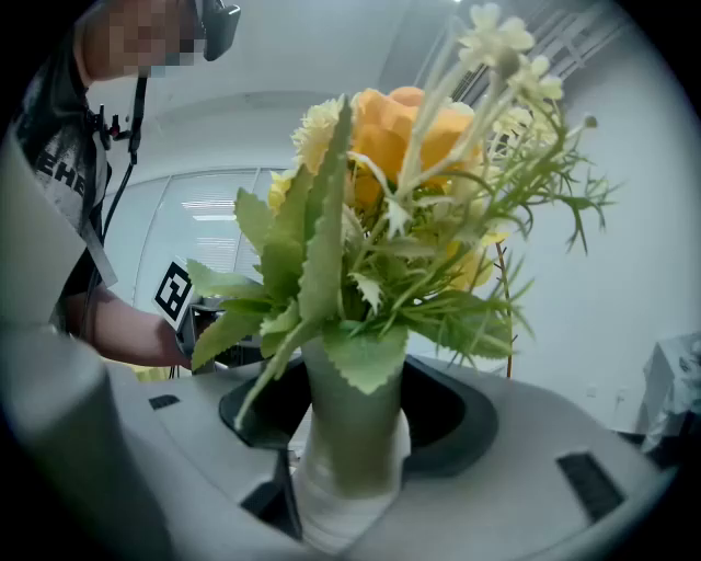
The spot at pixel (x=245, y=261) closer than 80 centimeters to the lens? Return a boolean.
false
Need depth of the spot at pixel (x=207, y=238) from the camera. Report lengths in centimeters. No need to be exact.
130 centimeters
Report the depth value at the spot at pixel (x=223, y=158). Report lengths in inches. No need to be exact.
54 inches
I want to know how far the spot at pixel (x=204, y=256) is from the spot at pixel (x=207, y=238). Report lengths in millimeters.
189 millimeters
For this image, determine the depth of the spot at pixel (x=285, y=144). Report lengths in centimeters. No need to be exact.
148 centimeters
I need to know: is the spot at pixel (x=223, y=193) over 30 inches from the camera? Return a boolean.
true
